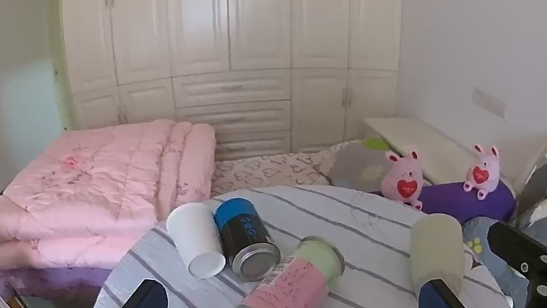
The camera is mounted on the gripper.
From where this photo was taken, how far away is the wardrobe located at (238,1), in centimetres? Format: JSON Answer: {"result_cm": 163.5}
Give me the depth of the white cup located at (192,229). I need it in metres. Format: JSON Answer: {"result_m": 0.382}
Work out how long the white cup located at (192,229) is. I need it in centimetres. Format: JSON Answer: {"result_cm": 10.5}
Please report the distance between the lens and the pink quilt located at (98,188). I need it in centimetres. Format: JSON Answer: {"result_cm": 89.8}
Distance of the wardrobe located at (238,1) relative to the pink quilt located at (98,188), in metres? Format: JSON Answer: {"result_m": 1.448}
